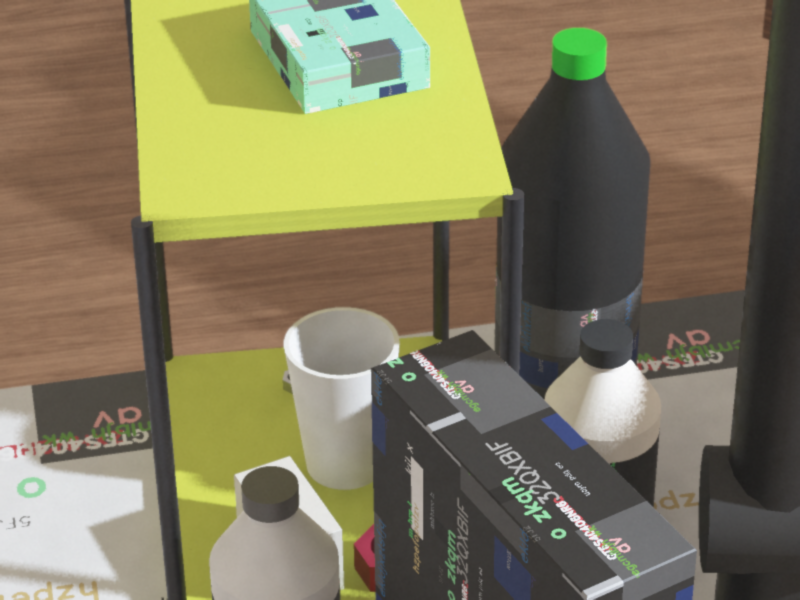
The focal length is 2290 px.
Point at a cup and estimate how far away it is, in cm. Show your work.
Position in the image: (337, 398)
Opposite edges: (314, 479), (349, 308)
Size in pixels = √((349 - 314)² + (479 - 308)²) = 175 px
Real size ≈ 11.0 cm
Depth = focal length · real size / size in pixels = 2290 · 11.0 / 175 = 143.9 cm
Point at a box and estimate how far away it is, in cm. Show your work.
Position in the image: (341, 49)
Opposite edges: (268, 57), (429, 57)
Size in pixels = 429 - 268 = 161 px
Real size ≈ 9.2 cm
Depth = focal length · real size / size in pixels = 2290 · 9.2 / 161 = 130.9 cm
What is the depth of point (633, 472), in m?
1.33
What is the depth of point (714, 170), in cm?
319.4
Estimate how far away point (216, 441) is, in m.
1.47
